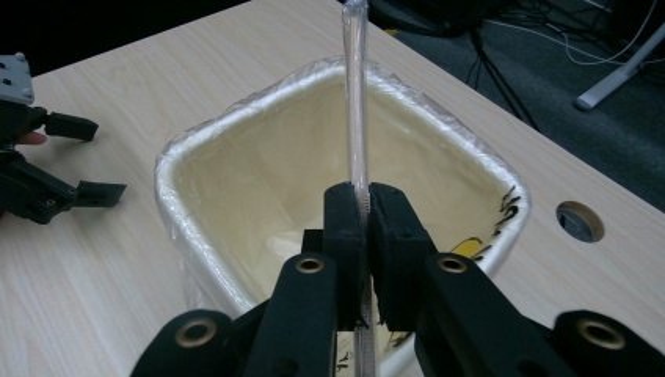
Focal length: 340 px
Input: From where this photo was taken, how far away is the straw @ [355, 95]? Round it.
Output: 12 cm
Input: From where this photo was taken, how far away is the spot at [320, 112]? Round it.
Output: 25 cm
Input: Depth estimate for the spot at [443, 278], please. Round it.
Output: 7 cm
